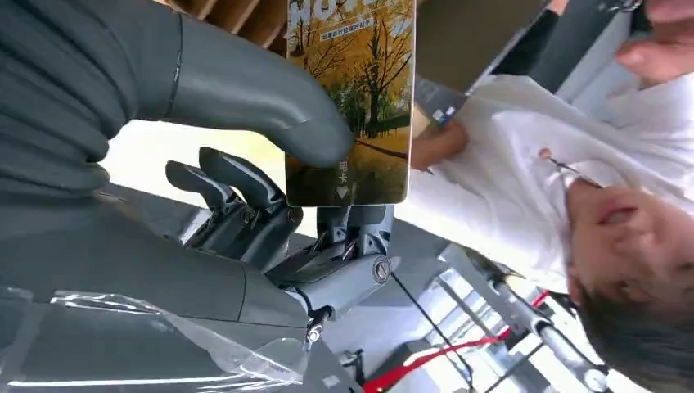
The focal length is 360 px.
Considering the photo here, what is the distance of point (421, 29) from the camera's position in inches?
17.74

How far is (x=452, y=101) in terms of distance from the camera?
0.675m

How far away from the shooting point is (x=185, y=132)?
1.415 feet

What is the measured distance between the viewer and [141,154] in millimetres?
421

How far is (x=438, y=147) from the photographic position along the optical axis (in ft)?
2.332

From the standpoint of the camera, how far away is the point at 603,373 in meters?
1.402

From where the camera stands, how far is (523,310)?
1609 mm

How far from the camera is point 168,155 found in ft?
1.444

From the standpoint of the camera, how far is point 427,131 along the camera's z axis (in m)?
0.706
